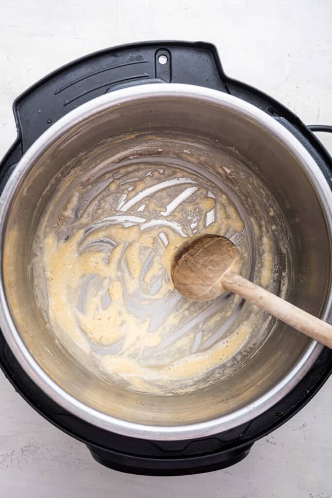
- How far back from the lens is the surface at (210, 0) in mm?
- roughly 574 millimetres
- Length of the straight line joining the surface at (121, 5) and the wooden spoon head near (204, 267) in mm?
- roughly 245 millimetres
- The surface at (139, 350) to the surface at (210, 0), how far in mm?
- roughly 314 millimetres
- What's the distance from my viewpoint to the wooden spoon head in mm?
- roughly 517 millimetres
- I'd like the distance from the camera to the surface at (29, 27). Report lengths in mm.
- roughly 566 millimetres
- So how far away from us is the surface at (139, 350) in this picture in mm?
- roughly 558 millimetres
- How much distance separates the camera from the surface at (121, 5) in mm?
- roughly 569 millimetres
